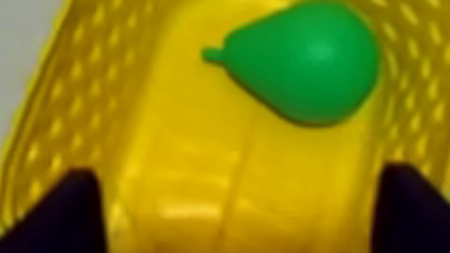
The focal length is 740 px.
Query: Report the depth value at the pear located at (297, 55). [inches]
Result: About 14 inches from the camera.
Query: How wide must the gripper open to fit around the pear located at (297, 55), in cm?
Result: 7 centimeters wide.
